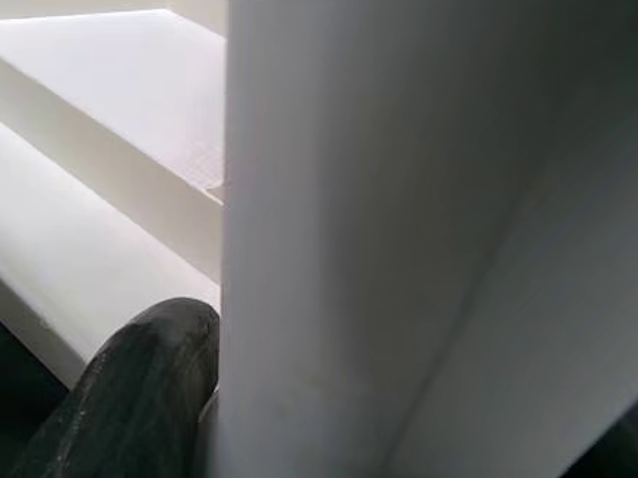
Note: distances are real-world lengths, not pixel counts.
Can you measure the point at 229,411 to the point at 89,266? Approximately 9.7 centimetres
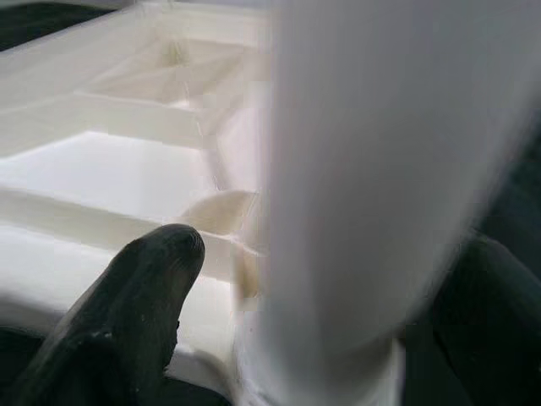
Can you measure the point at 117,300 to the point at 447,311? Approximately 6.8 centimetres
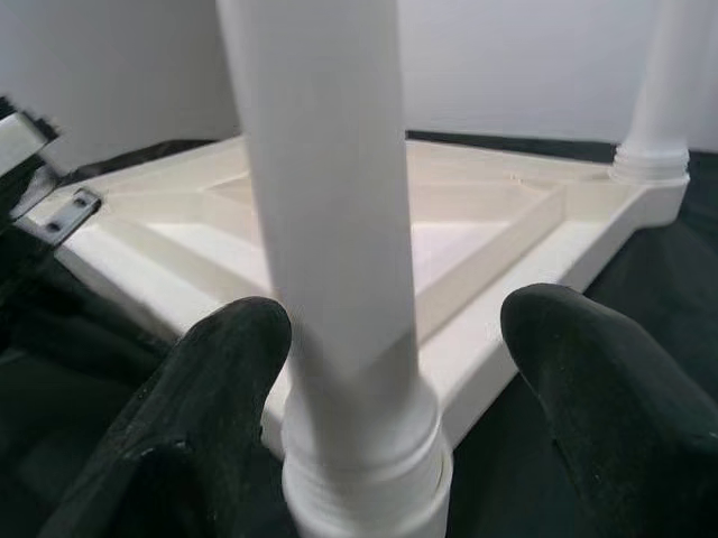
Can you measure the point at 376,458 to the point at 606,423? Approximately 5.5 centimetres
